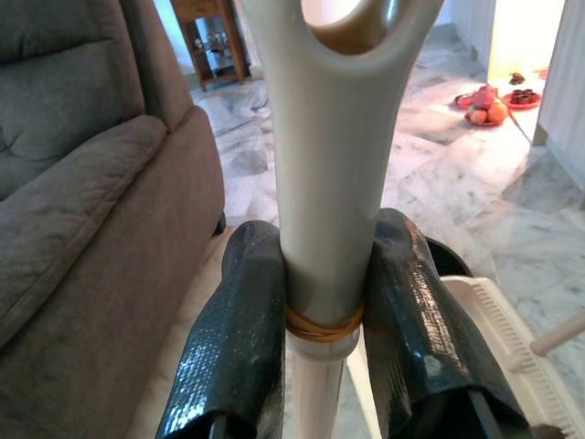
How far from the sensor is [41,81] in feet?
2.907

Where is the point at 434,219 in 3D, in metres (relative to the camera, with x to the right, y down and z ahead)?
(0.462, 0.005, 1.260)

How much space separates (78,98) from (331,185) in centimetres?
101.5

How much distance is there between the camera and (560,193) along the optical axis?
1225 millimetres

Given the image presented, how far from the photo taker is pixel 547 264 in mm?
1019

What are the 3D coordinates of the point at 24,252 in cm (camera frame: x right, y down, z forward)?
(-43.2, 5.6, 58.6)

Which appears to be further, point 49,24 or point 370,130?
point 49,24

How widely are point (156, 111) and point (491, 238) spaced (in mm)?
1044

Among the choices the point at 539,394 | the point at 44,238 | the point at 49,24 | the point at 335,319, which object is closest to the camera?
the point at 335,319

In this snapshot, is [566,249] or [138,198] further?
[566,249]

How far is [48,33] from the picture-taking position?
855mm

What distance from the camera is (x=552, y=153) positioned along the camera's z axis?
4.467 feet

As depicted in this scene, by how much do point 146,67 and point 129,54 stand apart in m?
0.062

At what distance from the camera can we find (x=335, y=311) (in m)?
0.088

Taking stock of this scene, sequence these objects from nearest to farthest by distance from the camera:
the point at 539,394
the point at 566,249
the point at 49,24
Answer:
the point at 539,394 < the point at 49,24 < the point at 566,249

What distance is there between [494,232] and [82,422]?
1155 millimetres

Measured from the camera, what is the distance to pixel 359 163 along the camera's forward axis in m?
0.065

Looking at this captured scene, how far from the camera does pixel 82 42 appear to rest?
86.8 centimetres

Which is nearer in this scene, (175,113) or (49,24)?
(49,24)

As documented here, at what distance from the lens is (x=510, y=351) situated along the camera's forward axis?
0.550 meters

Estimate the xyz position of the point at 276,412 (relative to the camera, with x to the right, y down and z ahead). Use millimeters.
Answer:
(-4, 34, 65)

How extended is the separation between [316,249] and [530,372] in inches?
23.17
